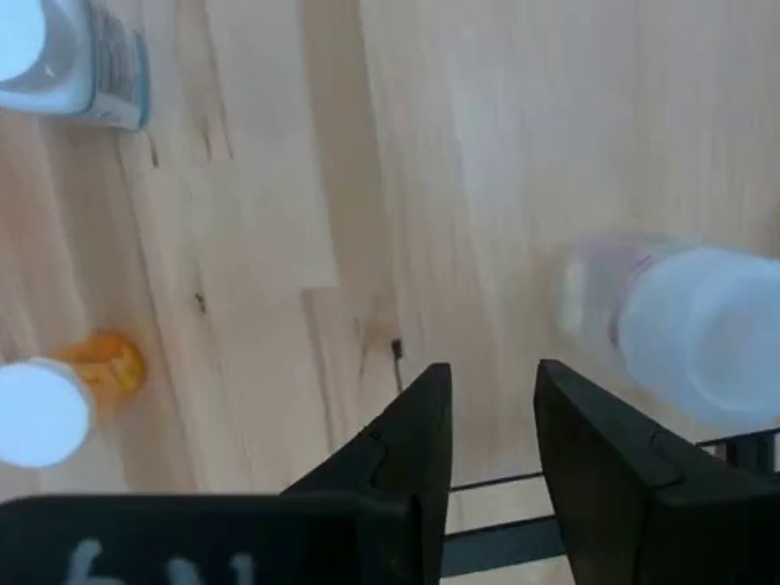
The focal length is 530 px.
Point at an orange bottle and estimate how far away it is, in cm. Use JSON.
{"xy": [39, 403], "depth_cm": 21.2}
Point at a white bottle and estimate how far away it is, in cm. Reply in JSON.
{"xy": [51, 56], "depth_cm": 17.9}
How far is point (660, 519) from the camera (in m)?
0.056
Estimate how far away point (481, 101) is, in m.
0.137
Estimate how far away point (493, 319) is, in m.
0.147
